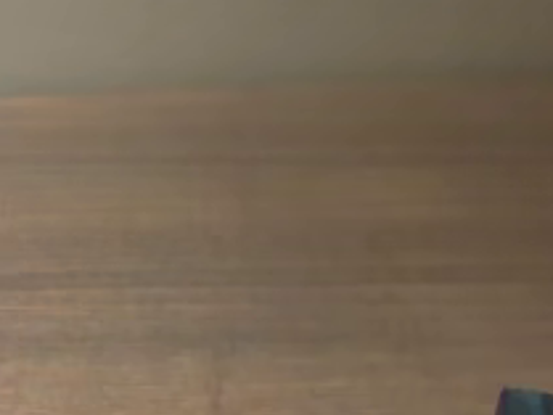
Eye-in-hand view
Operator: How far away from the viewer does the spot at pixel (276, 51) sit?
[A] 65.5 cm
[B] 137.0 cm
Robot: [A] 65.5 cm
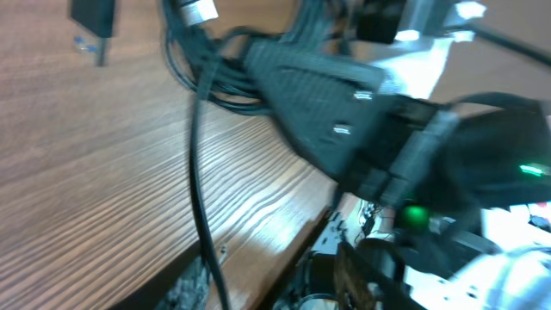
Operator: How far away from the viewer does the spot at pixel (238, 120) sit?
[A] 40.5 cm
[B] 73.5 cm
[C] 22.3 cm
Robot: [A] 40.5 cm
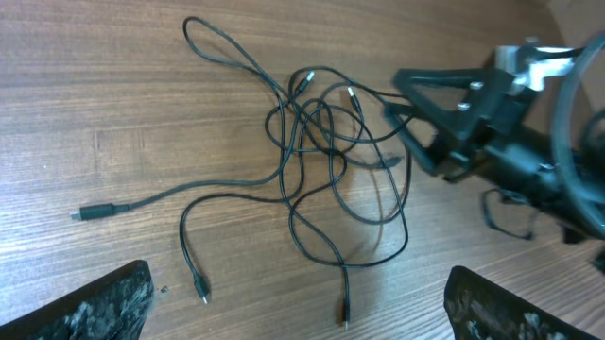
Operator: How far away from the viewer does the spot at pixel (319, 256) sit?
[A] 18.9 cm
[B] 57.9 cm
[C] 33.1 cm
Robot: [C] 33.1 cm
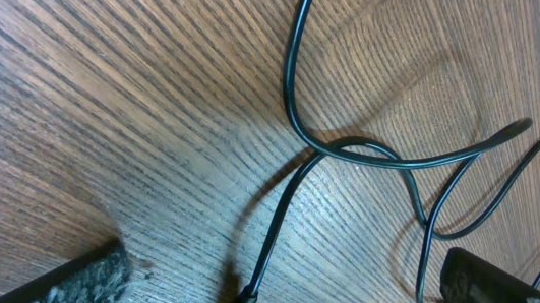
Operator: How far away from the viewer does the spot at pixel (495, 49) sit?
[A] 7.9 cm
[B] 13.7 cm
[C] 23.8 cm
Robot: [B] 13.7 cm
